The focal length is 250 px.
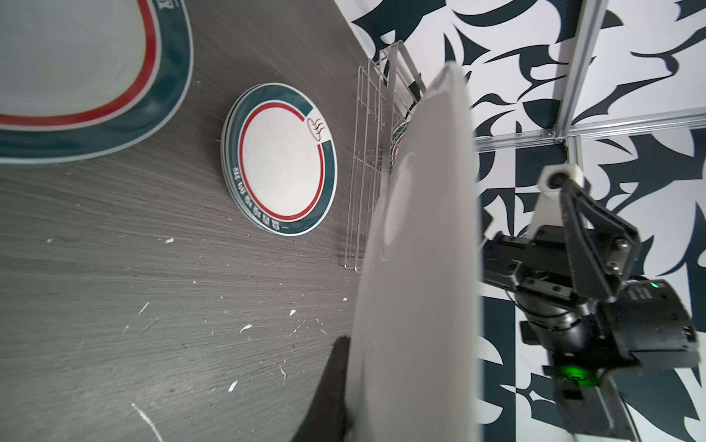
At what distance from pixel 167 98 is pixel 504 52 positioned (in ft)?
2.120

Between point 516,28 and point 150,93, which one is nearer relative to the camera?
point 150,93

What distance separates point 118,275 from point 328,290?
0.290 meters

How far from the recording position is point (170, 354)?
0.783 feet

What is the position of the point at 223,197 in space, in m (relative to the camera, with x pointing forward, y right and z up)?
(0.282, -0.159, 0.015)

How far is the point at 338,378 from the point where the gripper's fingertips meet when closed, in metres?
0.021

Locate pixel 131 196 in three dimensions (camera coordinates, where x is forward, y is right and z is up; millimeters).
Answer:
(214, -201, 12)

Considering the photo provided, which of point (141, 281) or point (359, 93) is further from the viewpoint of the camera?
point (359, 93)

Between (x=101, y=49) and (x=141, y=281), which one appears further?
(x=141, y=281)

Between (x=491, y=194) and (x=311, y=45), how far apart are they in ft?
2.262

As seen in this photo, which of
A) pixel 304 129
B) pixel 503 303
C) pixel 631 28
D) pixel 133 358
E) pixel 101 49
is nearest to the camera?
pixel 101 49

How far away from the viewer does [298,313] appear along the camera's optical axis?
382 mm

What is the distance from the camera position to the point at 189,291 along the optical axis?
252 millimetres

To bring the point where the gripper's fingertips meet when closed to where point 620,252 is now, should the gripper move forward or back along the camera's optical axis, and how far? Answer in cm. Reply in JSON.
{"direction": "forward", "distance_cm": 9.4}

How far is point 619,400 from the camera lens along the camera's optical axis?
0.246 metres

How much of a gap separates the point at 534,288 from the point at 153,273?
1.154 ft

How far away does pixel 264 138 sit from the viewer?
0.301 m

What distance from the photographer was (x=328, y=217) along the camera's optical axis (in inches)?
17.37

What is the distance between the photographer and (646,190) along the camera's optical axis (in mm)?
633

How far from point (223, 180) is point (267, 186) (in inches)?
1.90

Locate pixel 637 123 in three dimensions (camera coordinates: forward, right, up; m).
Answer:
(0.658, 0.736, 0.219)

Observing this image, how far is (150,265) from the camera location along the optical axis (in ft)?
0.739

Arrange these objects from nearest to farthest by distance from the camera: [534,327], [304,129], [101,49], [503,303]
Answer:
[101,49], [534,327], [304,129], [503,303]

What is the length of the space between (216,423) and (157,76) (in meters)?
0.332

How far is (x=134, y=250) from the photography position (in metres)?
0.216

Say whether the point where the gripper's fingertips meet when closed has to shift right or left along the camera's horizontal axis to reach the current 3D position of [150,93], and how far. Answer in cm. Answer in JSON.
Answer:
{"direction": "left", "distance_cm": 16.6}

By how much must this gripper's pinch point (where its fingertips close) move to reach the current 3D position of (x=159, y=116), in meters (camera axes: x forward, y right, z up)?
(0.097, -0.158, 0.120)
